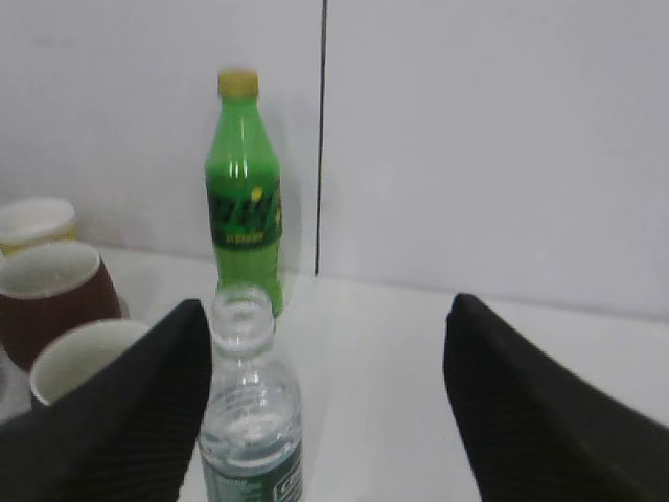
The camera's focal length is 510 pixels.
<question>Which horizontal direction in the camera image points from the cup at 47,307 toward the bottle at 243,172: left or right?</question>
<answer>Right</answer>
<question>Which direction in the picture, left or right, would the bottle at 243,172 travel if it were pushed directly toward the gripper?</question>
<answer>Right</answer>
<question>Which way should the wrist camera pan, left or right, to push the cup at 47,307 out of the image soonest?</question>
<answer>Right</answer>
